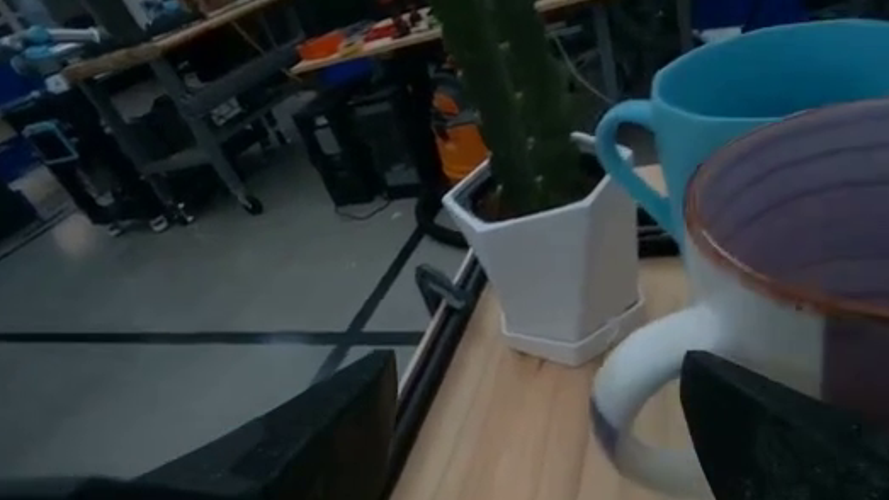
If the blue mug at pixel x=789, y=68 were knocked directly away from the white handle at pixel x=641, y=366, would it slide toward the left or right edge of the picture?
right

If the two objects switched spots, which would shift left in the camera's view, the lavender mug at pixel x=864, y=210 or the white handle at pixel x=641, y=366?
the lavender mug

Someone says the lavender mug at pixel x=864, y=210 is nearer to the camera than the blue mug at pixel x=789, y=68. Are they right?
yes

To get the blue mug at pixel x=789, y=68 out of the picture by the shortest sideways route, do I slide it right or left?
right

